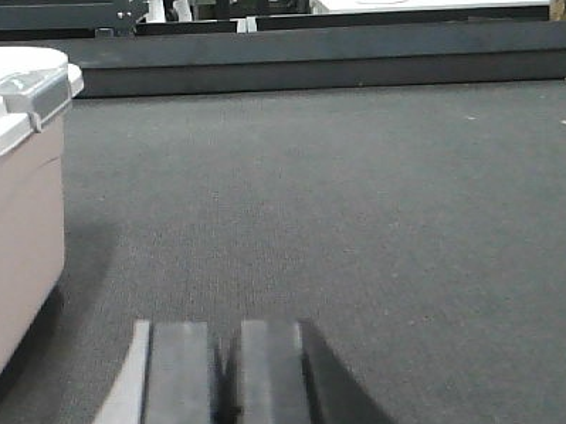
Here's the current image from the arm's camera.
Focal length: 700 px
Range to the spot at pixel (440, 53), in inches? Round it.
39 inches
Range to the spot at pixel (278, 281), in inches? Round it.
19 inches
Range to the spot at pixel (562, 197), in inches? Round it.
24 inches
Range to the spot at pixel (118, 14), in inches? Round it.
56 inches
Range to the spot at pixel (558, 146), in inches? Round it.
29 inches
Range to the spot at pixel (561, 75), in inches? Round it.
39 inches
